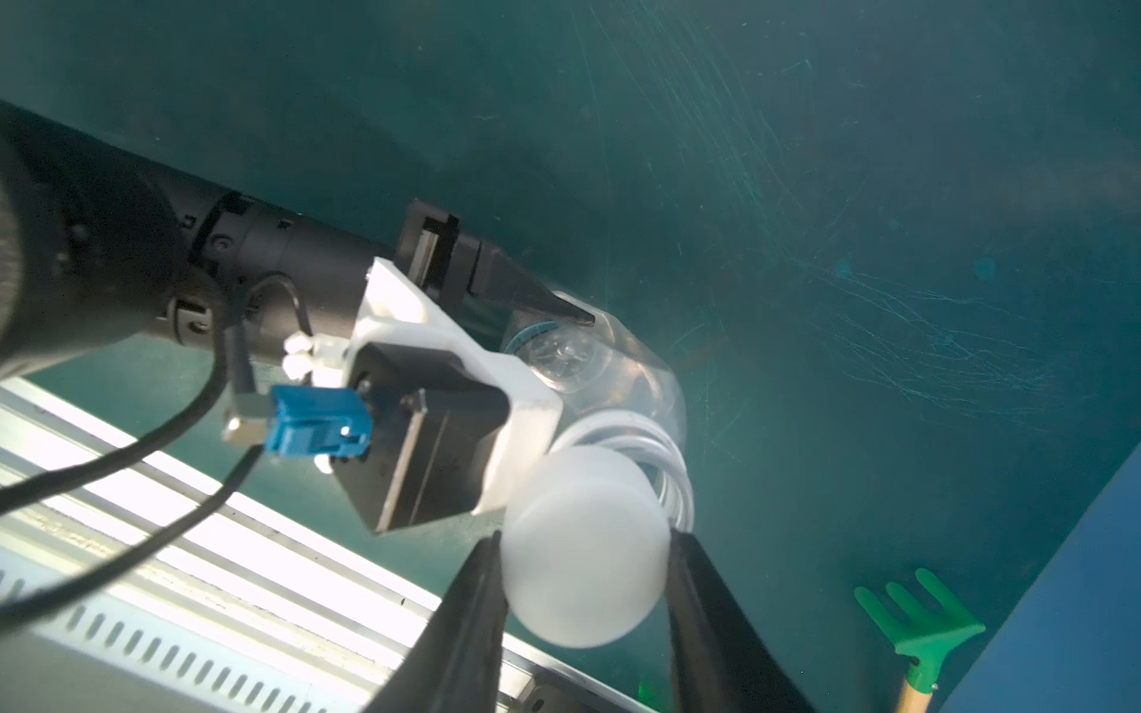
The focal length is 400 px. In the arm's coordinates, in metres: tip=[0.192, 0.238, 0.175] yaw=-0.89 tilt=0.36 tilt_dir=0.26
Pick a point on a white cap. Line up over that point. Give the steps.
White cap: pixel (583, 574)
Spot straight below the gripper: (573, 562)
Gap right in the image: about 0.002 m
Gap up in the image: about 0.002 m
Image right, in the arm's axes = (cos(yaw), sin(yaw)) = (cos(-0.89), sin(-0.89)) = (0.629, -0.777)
Image up, in the arm's axes = (-sin(yaw), cos(yaw)) = (0.777, 0.629)
Move = gap right * image right + gap up * image up = 0.002 * (0.629, -0.777) + 0.002 * (0.777, 0.629) = (0.003, 0.000) m
Goal = tip + move = (0.192, 0.238) + (0.003, 0.000) = (0.195, 0.238) m
Distance to move = sqrt(0.003^2 + 0.000^2) = 0.003 m
Lined up already (within 0.02 m)? 0.003 < 0.02, so yes
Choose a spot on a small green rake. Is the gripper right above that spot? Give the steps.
Small green rake: pixel (920, 624)
Spot straight below the gripper: (573, 562)
Gap right in the image: about 0.285 m
Gap up in the image: about -0.174 m
Image right, in the arm's axes = (cos(yaw), sin(yaw)) = (cos(-0.89), sin(-0.89)) = (0.629, -0.777)
Image up, in the arm's axes = (-sin(yaw), cos(yaw)) = (0.777, 0.629)
Move = gap right * image right + gap up * image up = 0.285 * (0.629, -0.777) + (-0.174) * (0.777, 0.629) = (0.044, -0.331) m
Goal = tip + move = (0.192, 0.238) + (0.044, -0.331) = (0.236, -0.093) m
Distance to move = sqrt(0.044^2 + (-0.331)^2) = 0.334 m
Lined up (within 0.02 m)? 0.334 >= 0.02, so no
